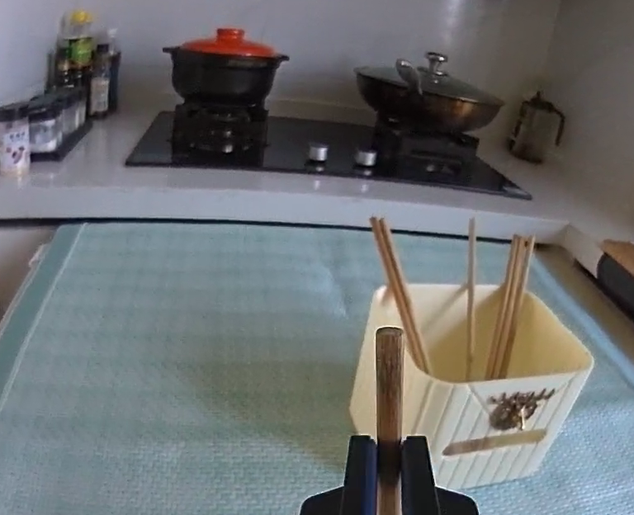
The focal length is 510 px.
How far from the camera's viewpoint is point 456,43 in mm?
1227

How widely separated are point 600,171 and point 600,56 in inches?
11.76

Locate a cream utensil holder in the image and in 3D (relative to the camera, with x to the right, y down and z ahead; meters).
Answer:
[475,395], at (0.104, 0.090, 0.316)

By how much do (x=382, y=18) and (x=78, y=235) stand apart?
902 millimetres

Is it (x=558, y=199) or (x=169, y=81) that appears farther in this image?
(x=169, y=81)

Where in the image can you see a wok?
(429, 98)

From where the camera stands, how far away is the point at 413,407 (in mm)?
328

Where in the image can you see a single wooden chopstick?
(390, 403)

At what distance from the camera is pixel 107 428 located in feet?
1.277

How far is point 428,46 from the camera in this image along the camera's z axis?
4.023ft

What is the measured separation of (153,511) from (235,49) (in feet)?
2.575

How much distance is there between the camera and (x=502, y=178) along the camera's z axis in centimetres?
100.6

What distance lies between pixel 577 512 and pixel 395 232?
53.3 cm

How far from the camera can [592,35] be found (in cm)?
107.0

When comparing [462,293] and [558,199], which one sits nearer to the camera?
[462,293]

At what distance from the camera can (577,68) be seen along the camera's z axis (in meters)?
1.129

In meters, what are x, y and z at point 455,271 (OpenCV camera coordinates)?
(0.200, 0.018, 0.724)

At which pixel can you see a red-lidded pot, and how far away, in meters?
(227, 65), 0.872 meters

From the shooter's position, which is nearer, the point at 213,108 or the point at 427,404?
the point at 427,404

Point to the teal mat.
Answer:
[140,437]

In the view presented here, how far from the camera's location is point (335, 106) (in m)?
1.270

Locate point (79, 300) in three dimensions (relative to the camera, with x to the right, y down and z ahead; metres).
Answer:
(-0.277, 0.043, 0.547)

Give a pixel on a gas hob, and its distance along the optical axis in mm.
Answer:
(322, 148), 875 mm
